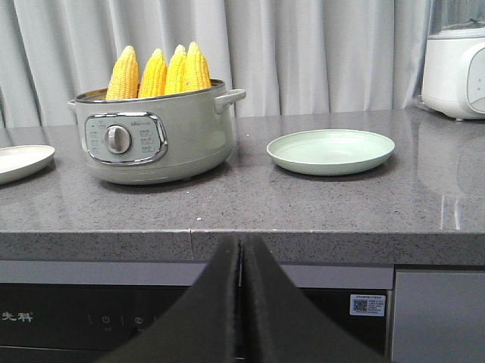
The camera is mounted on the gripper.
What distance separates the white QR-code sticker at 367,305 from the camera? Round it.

Depth: 45cm.

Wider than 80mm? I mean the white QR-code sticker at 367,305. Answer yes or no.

no

